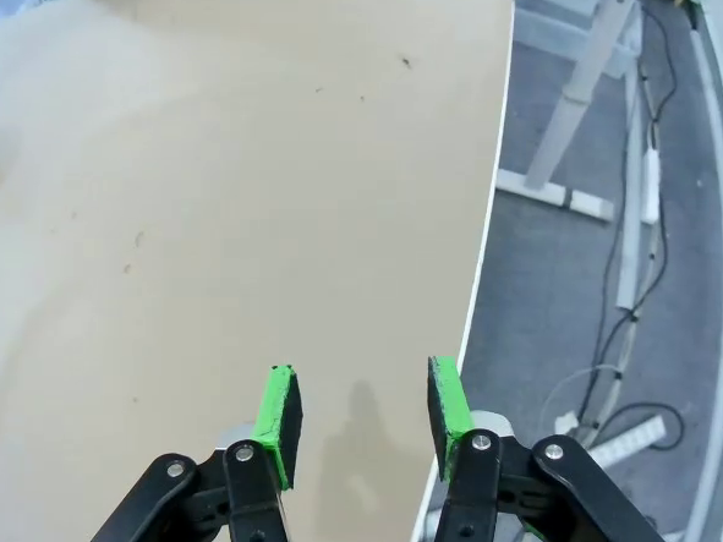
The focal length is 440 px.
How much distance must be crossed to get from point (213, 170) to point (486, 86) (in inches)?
7.83

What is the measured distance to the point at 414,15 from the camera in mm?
314

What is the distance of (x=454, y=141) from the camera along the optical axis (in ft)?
0.901

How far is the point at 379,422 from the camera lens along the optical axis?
0.230 metres

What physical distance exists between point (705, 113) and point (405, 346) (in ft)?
5.621

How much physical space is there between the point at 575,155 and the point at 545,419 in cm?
77.6

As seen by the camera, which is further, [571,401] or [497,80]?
[571,401]

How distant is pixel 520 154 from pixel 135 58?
3.731ft

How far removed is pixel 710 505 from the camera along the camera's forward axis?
84.1 cm

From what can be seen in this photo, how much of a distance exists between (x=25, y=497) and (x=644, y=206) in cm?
147.6

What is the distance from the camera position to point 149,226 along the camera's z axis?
28.4 centimetres

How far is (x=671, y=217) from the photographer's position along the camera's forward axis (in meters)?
1.120

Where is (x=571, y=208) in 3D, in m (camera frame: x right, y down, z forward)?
(0.589, -0.178, 1.143)

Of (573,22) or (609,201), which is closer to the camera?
(609,201)

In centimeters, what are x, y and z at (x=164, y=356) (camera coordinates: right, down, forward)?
(-12.3, 5.3, 25.5)

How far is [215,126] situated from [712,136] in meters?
1.678

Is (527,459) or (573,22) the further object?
(573,22)

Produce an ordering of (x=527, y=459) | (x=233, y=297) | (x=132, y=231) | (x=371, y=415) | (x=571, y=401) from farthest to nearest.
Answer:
(x=571, y=401)
(x=132, y=231)
(x=233, y=297)
(x=371, y=415)
(x=527, y=459)

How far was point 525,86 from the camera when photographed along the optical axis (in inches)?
51.93

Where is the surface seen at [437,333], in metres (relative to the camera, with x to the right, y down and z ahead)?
(0.042, 0.034, 0.240)

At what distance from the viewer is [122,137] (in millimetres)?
314

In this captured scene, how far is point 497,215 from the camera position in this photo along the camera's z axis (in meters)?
1.183

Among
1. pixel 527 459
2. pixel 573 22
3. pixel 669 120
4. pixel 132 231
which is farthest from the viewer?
pixel 573 22
